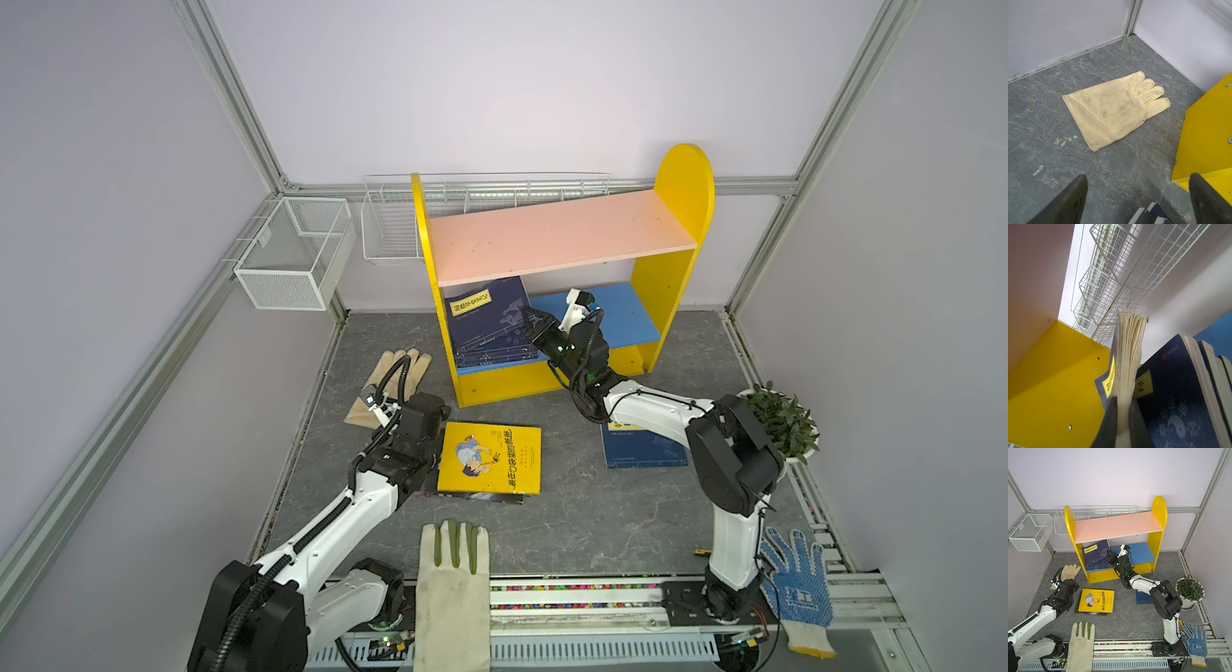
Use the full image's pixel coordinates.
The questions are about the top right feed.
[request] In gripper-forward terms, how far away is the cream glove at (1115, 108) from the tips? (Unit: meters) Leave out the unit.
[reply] 0.200
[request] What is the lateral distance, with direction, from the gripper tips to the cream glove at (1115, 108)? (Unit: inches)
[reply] left by 1.7
